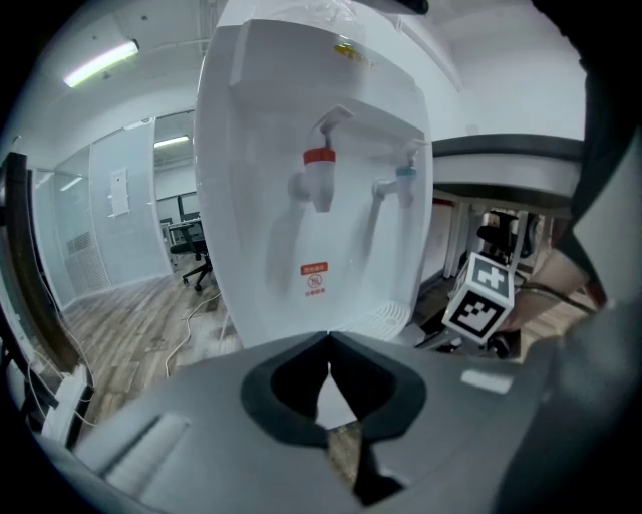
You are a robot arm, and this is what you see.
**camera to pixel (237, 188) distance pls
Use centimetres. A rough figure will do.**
about 11 centimetres

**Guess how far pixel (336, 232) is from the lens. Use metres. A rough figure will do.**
about 0.18 metres

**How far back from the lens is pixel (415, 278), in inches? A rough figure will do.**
about 10 inches

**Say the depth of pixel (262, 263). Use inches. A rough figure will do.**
about 6 inches

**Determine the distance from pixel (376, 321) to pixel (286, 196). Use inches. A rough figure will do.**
about 9 inches

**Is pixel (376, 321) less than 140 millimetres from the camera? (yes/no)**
no

